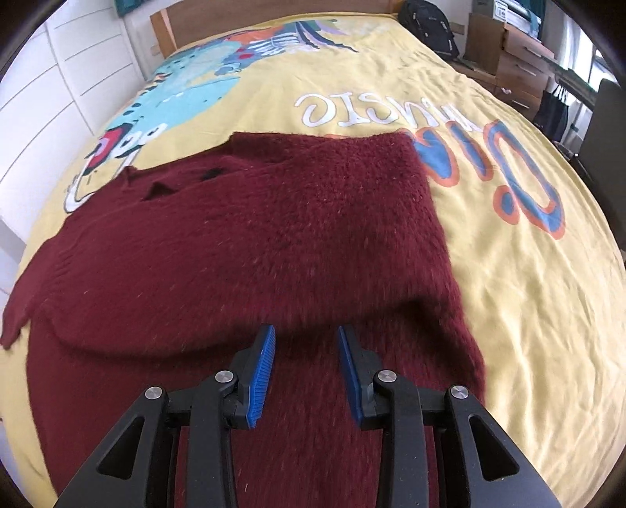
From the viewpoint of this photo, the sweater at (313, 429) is 109 mm away.
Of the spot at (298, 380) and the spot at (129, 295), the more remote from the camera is the spot at (129, 295).
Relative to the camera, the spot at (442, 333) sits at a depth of 119 mm.
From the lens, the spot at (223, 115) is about 304 mm away.
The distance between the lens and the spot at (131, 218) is 203 mm.
